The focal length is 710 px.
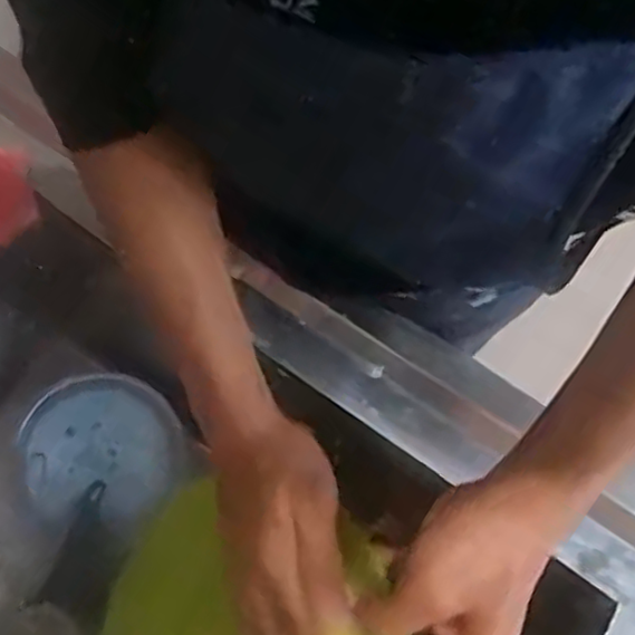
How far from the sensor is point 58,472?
68.8cm

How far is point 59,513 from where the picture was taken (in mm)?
665

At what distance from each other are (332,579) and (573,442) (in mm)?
133

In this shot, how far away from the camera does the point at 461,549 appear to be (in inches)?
13.88

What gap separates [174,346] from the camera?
1.326 feet

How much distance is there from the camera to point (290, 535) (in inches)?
14.76

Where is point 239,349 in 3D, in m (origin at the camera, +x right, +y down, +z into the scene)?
(-0.048, 0.019, 0.405)

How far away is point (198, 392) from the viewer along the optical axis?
41.3cm

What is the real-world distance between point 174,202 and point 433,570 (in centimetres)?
22.4

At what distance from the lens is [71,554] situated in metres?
0.65

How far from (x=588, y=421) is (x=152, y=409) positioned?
50.0 cm

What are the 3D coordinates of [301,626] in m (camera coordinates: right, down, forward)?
(-0.012, 0.158, 0.370)

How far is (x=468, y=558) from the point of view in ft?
1.15

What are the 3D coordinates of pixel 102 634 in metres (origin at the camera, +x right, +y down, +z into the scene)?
(-0.196, 0.285, 0.609)

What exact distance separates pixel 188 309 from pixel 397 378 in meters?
0.20

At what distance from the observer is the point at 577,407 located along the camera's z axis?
381 mm

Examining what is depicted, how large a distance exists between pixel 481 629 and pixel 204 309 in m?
0.21

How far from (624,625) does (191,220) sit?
0.39m
